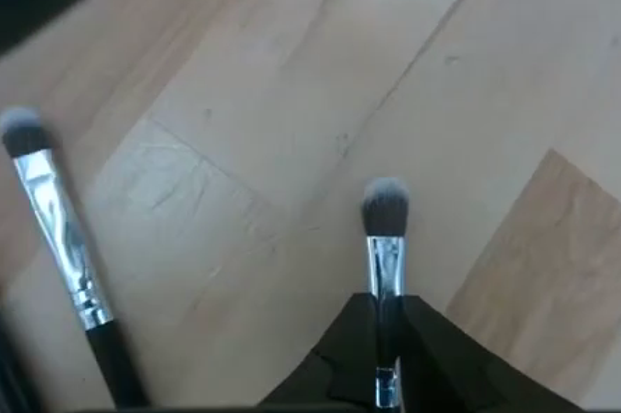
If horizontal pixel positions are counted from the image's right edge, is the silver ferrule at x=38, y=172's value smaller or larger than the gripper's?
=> larger
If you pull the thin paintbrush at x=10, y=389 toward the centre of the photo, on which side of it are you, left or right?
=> right
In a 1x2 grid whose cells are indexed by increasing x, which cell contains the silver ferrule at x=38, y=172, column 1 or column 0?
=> column 0
